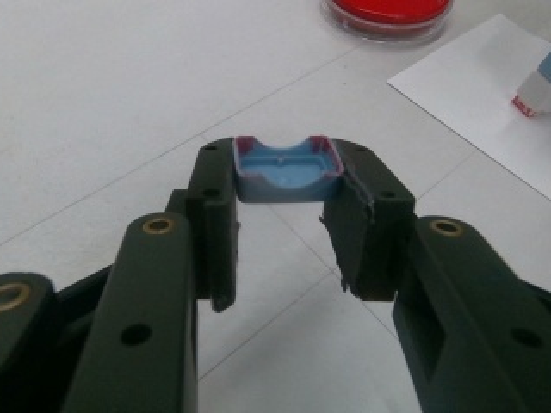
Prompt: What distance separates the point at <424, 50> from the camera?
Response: 8.9 in

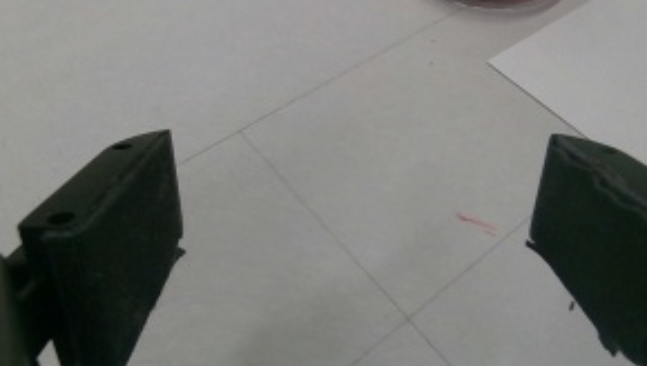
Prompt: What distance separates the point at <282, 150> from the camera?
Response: 7.0 in

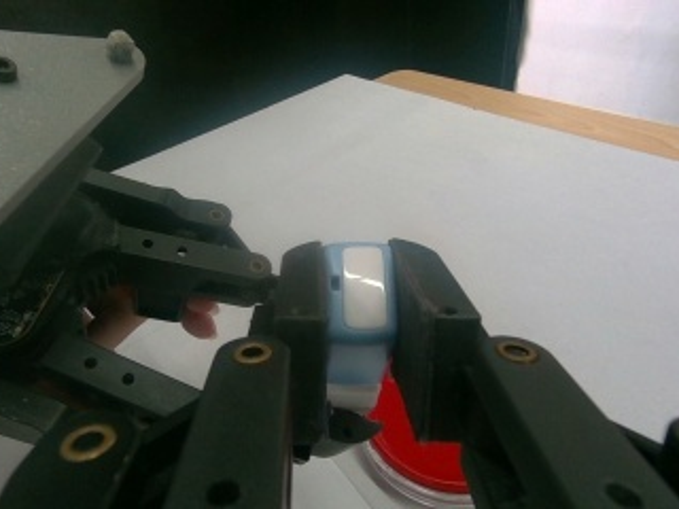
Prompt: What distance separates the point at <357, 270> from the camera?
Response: 3.6 in

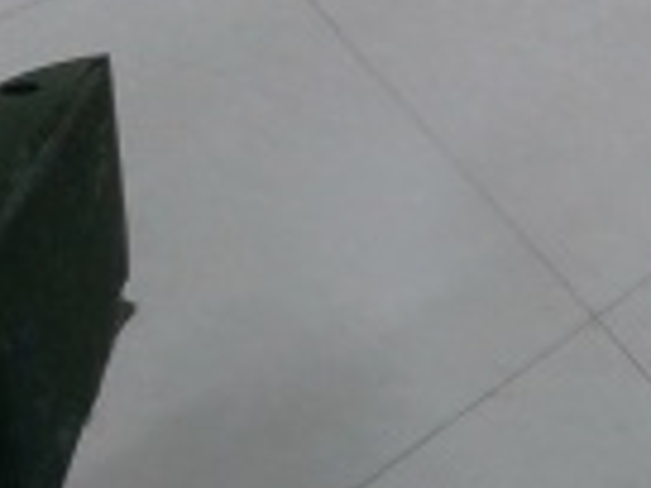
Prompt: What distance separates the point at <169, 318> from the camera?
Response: 5.6 in

